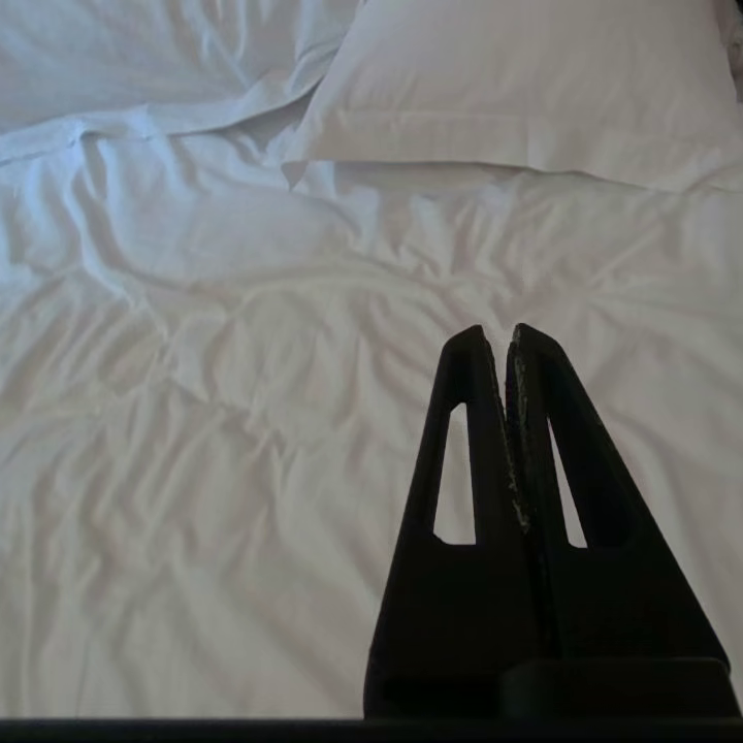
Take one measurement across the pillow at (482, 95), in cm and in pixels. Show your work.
Real size ≈ 40.2 cm
Edges: (314, 95), (735, 95)
Apparent size = 735 − 314 = 421 px
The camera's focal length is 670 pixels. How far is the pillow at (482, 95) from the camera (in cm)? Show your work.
Depth = focal length × real size ÷ apparent size = 670 × 40.2 ÷ 421 = 64.0 cm
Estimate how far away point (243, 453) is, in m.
0.52
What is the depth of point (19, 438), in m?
0.55
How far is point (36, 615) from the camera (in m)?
0.46
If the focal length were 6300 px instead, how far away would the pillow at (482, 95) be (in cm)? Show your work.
Depth = focal length × real size ÷ apparent size = 6300 × 40.2 ÷ 421 = 601.6 cm
